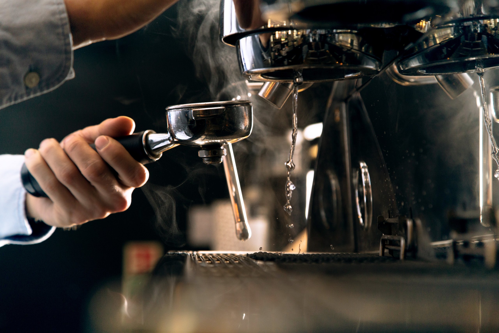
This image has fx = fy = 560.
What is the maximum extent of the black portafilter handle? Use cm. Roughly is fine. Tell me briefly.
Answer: 12 centimeters, roughly.
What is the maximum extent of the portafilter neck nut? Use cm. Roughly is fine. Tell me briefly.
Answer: 2 centimeters, roughly.
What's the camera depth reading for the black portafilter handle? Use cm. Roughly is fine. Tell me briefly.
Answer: 47 centimeters from the camera.
